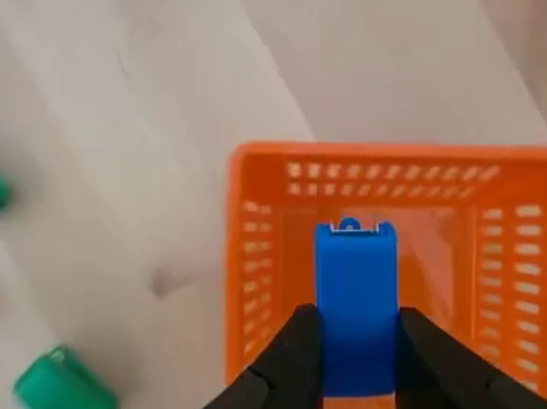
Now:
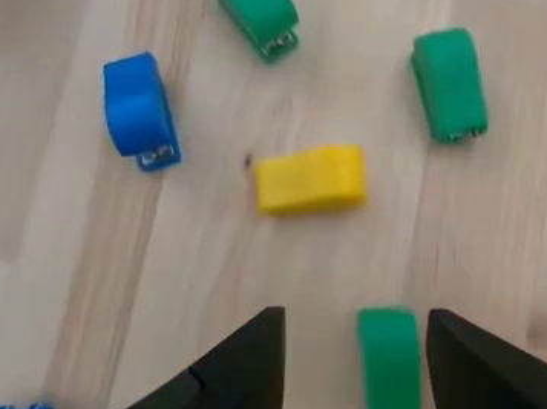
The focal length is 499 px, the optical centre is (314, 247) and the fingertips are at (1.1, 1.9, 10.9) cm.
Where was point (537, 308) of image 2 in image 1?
[152, 264]
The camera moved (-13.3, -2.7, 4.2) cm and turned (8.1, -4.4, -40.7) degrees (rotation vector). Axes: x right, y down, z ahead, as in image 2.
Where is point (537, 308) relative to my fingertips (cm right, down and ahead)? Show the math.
In image 1: (152, 264)
Lens distortion: small
With the camera's turn undone = (152, 264) rotated by (-8.1, 4.4, 40.7) degrees = (194, 233)
Parallax in x = 194 - 537 = -343 px
Pixels from centre = 194 - 314 = -120 px
Depth = (focal length * move right - pixels from centre * move ahead) / parallax = (499 * (-13.3) - (-120) * 4.2) / (-343) = (-6636.7 - (-504)) / (-343) = -6132.7 / (-343) = 17.9 cm
Right of the camera = (x - centre x) * depth / focal length = (537 - 314) * 17.9 / 499 = 8.0 cm
Down from the camera = (y - centre y) * depth / focal length = (308 - 247) * 17.9 / 499 = 2.2 cm
Offset = (right, down, depth) - fingertips = (8.0, 2.2, 17.9) - (1.1, 1.9, 10.9) = (6.9, 0.3, 7.0) cm
Would closing now pinch that exact spot? no
